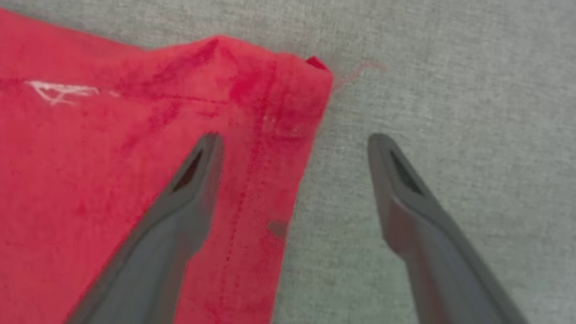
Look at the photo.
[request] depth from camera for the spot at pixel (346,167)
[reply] Roughly 13.0 cm.
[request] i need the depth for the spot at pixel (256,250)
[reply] Approximately 12.6 cm.
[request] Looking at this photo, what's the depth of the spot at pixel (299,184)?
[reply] Close to 12.9 cm.
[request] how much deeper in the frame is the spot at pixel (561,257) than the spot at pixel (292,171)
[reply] It's 2.1 cm farther away.
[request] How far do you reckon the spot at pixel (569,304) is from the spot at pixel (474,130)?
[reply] Best guess: 8.2 cm.
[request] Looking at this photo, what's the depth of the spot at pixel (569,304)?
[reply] 14.8 cm, roughly.
